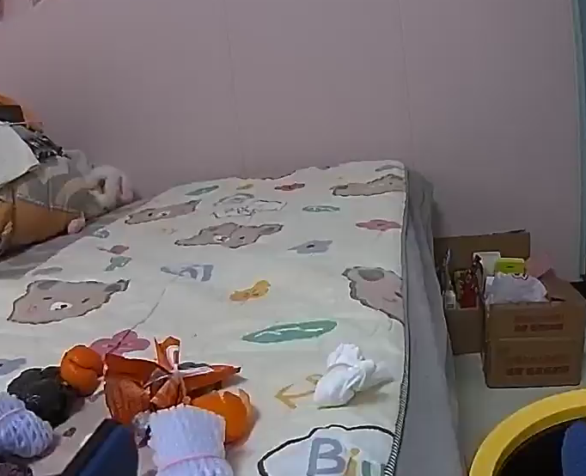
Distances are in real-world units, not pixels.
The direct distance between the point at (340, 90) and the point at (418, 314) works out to one hundred twenty-seven centimetres.
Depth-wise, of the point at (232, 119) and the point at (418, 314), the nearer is the point at (418, 314).
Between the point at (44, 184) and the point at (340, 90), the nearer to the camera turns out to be the point at (44, 184).
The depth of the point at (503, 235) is one hundred eighty centimetres.
